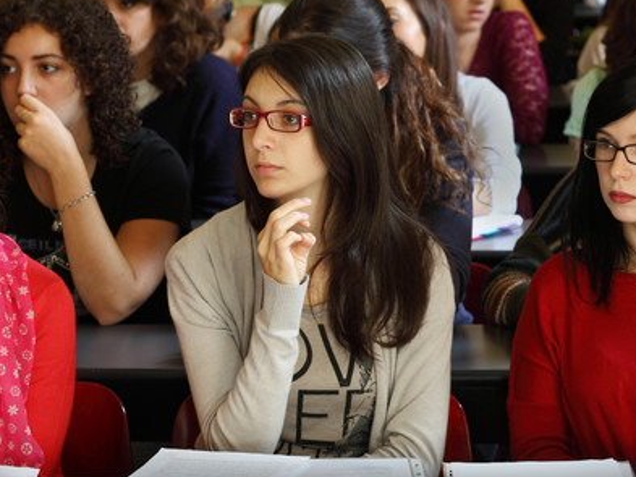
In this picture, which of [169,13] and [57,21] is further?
[169,13]

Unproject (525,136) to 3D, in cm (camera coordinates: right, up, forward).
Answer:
(67, 33, 418)

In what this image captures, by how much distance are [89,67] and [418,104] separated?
0.69 metres

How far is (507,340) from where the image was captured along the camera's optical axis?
7.97 feet

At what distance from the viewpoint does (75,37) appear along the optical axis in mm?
2671

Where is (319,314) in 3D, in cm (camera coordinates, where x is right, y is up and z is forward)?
(0, -12, 212)

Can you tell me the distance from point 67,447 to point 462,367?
69cm

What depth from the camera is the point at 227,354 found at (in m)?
2.11

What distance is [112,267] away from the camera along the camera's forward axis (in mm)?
2519

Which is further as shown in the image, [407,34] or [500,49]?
[500,49]

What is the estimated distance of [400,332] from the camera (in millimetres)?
2077

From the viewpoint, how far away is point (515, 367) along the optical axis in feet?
7.00

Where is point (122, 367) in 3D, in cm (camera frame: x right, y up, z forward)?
(-35, -23, 232)

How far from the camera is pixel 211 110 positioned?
140 inches

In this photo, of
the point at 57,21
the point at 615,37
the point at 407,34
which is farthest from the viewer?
the point at 615,37

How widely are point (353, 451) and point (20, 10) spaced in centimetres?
120

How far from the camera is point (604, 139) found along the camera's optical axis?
206cm

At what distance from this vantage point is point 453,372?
2.26 meters

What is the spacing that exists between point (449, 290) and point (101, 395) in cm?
61

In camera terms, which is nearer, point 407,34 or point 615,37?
point 407,34

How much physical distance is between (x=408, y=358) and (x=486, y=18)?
2.40 meters

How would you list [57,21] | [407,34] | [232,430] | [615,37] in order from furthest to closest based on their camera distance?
[615,37] → [407,34] → [57,21] → [232,430]

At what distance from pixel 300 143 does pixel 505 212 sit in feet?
4.81
